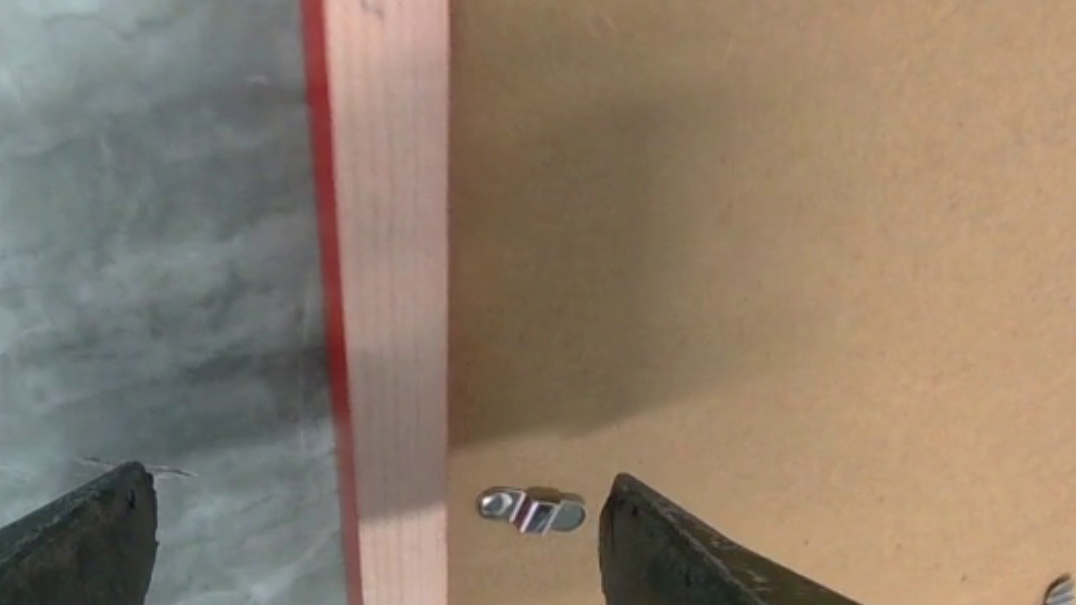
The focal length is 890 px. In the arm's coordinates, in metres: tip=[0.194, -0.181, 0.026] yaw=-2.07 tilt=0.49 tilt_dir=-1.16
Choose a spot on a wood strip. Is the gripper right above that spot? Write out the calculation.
Wood strip: pixel (369, 68)
Going straight down, the gripper lands at: (360, 451)
Offset right in the picture ≈ 0.001 m
Offset up in the picture ≈ 0.067 m
Picture right, in the arm's axes = (cos(yaw), sin(yaw)) = (cos(-2.07), sin(-2.07)) = (-0.479, -0.878)
Picture up, in the arm's axes = (-sin(yaw), cos(yaw)) = (0.878, -0.479)
Move = offset right * picture right + offset up * picture up = 0.001 * (-0.479, -0.878) + 0.067 * (0.878, -0.479) = (0.058, -0.033) m
Goal = tip + move = (0.194, -0.181) + (0.058, -0.033) = (0.252, -0.214) m
Distance to move = sqrt(0.058^2 + (-0.033)^2) = 0.067 m
Lined up (within 0.02 m)? 0.067 >= 0.02, so no
